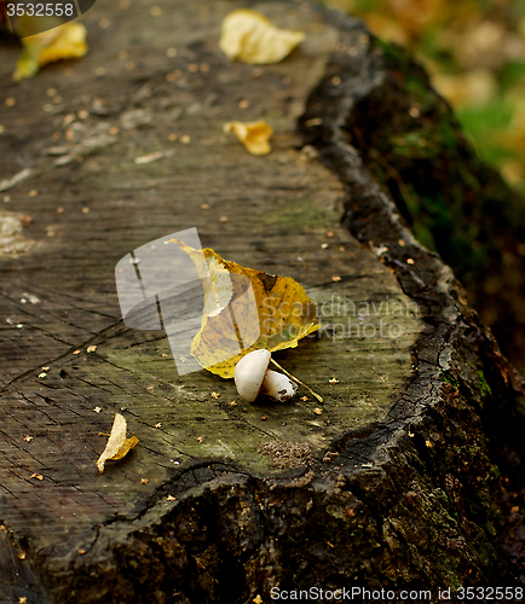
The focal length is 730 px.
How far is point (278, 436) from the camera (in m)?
0.290
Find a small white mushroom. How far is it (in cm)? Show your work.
Location: (261, 378)
Opposite edges: (236, 365), (293, 395)
Size in pixels = sqrt((293 - 236)**2 + (395 - 365)**2) = 64 px
True size ~ 2.6 cm
Depth = focal length * true size / size in pixels = 730 * 2.6 / 64 = 29.7 cm
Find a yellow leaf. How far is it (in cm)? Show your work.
Location: (248, 313)
Opposite edges: (205, 312), (316, 317)
Size in pixels = sqrt((316 - 205)**2 + (317 - 312)**2) = 111 px
True size ~ 5.0 cm
Depth = focal length * true size / size in pixels = 730 * 5.0 / 111 = 32.9 cm
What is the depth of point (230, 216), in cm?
39.2
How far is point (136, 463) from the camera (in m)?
0.283
